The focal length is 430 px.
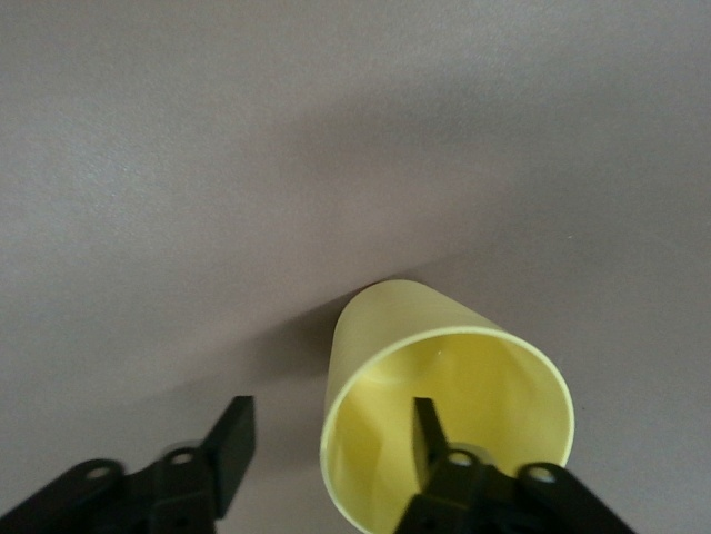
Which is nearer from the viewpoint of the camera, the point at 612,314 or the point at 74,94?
the point at 74,94

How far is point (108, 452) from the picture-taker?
20.2cm

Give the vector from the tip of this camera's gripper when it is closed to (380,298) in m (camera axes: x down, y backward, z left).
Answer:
(-0.052, -0.006, -0.019)

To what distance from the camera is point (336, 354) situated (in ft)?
0.509

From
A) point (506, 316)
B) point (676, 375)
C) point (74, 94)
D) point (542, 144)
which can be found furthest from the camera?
point (676, 375)

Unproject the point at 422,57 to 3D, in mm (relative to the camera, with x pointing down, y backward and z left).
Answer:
(-87, -174, -26)

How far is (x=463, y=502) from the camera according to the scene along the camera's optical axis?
0.091 m

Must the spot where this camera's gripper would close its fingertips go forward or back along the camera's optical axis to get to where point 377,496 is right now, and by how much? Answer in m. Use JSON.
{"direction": "back", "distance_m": 0.023}

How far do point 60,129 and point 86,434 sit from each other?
135mm

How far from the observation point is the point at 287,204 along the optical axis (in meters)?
0.183

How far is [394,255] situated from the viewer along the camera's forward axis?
195 mm

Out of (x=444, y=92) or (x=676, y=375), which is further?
(x=676, y=375)

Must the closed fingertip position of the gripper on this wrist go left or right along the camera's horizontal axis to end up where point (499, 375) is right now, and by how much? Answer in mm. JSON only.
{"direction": "right", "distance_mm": 64}

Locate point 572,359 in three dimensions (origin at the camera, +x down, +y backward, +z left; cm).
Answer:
(4.6, -22.1, -11.1)

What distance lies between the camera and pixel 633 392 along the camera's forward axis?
0.761 ft

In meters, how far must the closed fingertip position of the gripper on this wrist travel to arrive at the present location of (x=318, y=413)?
0.049

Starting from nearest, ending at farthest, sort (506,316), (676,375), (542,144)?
1. (542,144)
2. (506,316)
3. (676,375)

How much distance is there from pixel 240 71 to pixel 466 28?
0.092 m

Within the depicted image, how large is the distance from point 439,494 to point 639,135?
186 millimetres

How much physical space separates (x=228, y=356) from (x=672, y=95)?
23.3 cm

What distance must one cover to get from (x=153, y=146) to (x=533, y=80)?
0.160 m

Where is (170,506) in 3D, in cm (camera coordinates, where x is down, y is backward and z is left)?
(4.8, -8.8, 3.9)

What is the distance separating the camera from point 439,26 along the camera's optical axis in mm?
172

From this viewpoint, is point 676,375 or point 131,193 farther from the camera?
point 676,375

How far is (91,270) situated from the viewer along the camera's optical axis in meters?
0.180

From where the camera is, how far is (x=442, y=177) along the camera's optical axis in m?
0.188

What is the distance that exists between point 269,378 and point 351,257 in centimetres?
7.0
